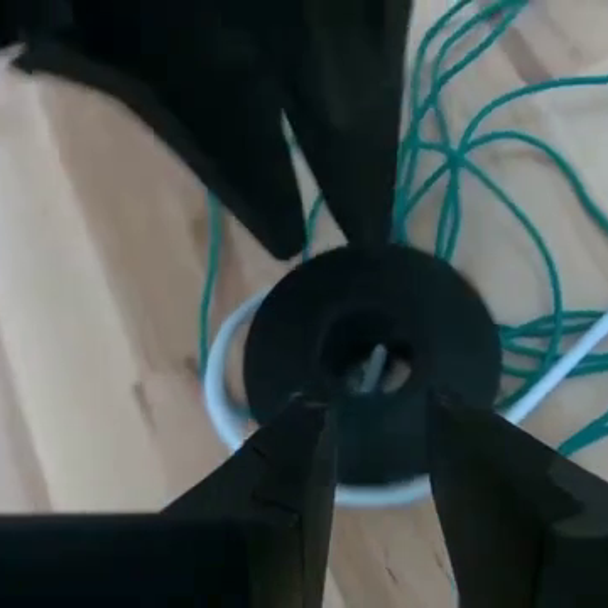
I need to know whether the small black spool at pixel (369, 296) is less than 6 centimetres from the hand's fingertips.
Yes
